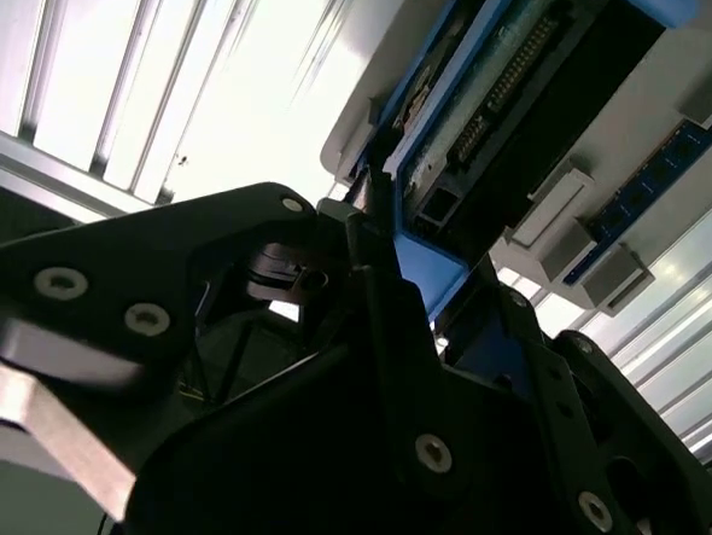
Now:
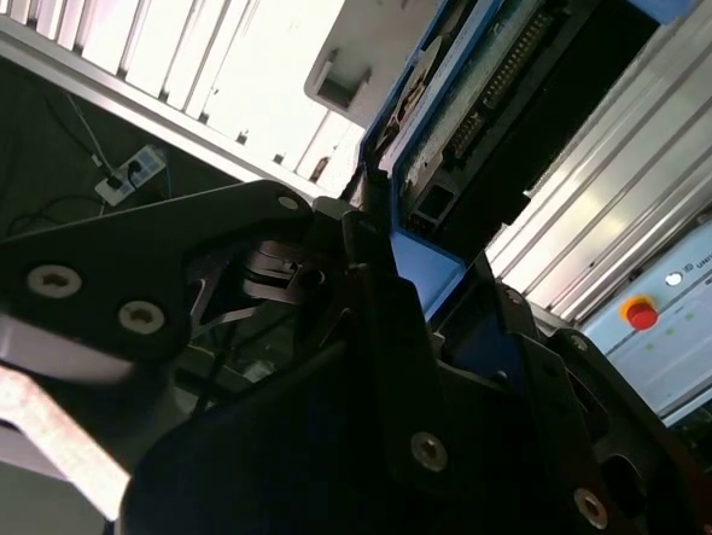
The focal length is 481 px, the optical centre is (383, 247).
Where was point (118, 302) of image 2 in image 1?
on the gripper
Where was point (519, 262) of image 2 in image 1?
hidden
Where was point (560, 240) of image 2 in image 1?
[695, 366]
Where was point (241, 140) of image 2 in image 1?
hidden
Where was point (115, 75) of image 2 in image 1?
[17, 136]
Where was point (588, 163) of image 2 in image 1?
out of view
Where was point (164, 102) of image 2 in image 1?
[99, 177]
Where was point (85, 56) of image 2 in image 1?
out of view
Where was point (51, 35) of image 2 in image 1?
out of view
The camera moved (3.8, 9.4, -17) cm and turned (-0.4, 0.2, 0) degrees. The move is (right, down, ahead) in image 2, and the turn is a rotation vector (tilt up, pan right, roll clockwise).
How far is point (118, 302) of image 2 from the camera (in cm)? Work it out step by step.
Match in image 1: it moves with the camera, so can't triangulate
Depth by eye ≈ 6.7 cm
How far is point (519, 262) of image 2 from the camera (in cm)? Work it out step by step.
Match in image 1: hidden, so can't triangulate
Depth by eye ≈ 54.4 cm
